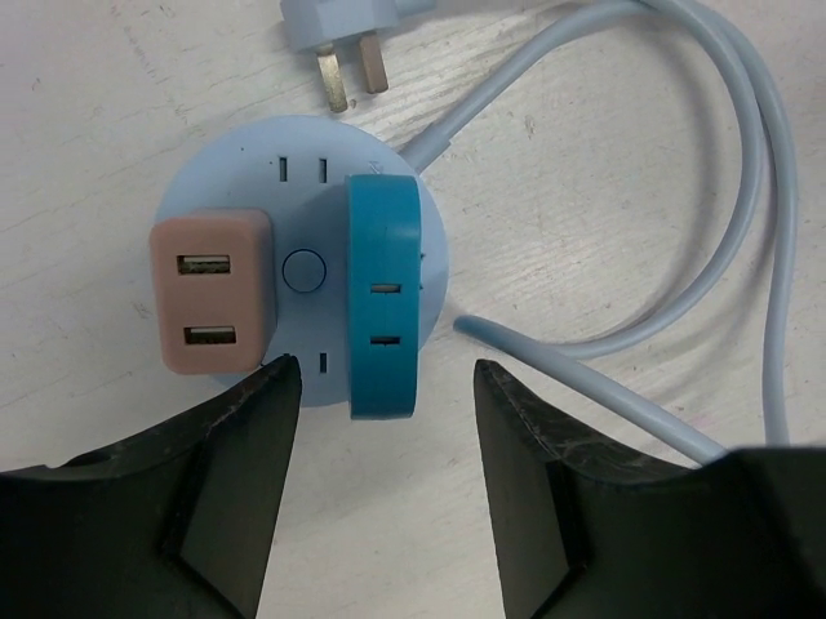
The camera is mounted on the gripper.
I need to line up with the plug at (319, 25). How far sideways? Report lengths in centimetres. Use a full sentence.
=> The off-center distance of the plug at (319, 25) from the gripper centerline is 2.0 centimetres to the left.
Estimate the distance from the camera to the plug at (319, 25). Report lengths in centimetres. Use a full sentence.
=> The estimated depth of the plug at (319, 25) from the camera is 15.1 centimetres.
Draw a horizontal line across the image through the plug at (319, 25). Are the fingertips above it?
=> No.
